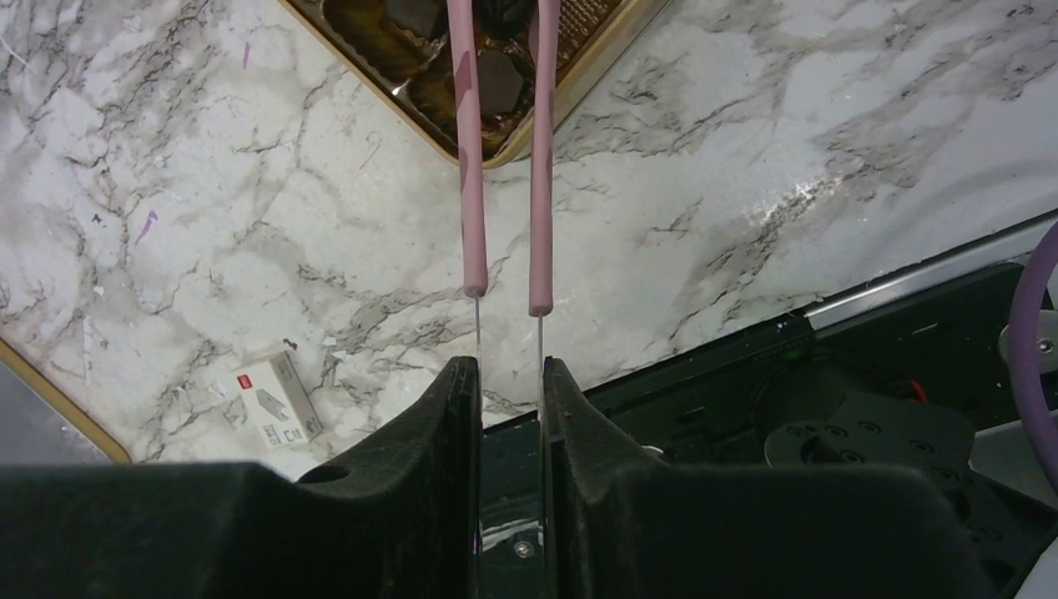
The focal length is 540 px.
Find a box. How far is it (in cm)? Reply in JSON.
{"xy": [281, 411], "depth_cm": 31.3}
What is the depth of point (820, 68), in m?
0.221
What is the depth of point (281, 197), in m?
0.289
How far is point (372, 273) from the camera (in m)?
0.291
